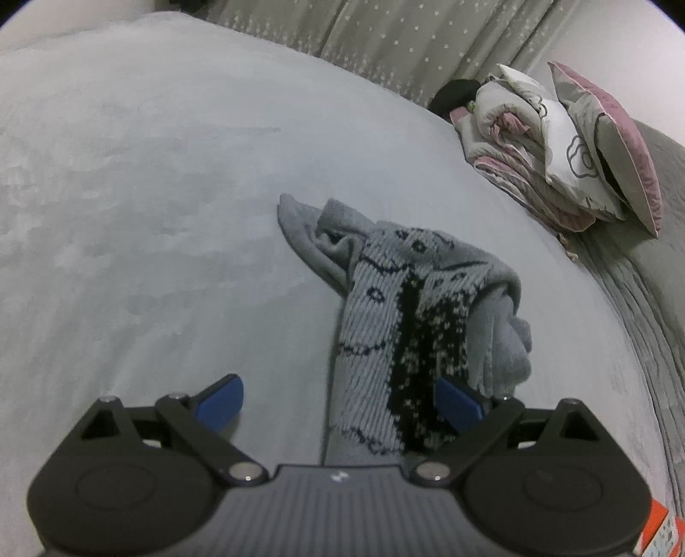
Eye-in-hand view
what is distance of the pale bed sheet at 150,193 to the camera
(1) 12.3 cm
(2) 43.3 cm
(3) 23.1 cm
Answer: (3)
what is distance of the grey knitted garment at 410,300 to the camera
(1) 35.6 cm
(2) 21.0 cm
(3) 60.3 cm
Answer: (2)
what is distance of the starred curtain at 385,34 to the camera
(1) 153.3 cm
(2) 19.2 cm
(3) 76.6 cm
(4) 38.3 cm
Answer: (1)
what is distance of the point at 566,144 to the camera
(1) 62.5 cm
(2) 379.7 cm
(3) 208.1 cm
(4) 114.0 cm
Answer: (1)
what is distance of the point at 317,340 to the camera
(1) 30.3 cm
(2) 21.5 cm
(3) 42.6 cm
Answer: (2)
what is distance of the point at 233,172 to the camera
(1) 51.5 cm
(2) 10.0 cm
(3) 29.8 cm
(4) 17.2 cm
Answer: (3)
